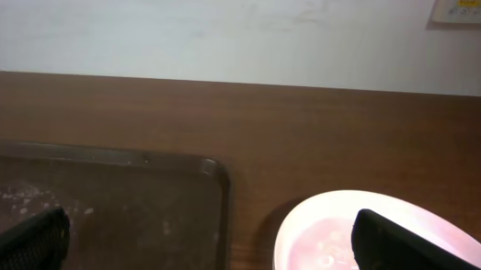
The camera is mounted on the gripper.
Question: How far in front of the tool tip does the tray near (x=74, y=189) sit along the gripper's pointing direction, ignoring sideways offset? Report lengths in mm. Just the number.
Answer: 202

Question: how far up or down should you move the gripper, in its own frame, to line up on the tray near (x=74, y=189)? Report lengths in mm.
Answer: 151 down

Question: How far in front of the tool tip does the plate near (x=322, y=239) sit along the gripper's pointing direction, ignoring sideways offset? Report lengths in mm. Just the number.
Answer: 134

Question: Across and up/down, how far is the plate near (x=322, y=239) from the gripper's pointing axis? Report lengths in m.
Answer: 0.106 right / 0.152 down

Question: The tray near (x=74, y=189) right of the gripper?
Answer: no

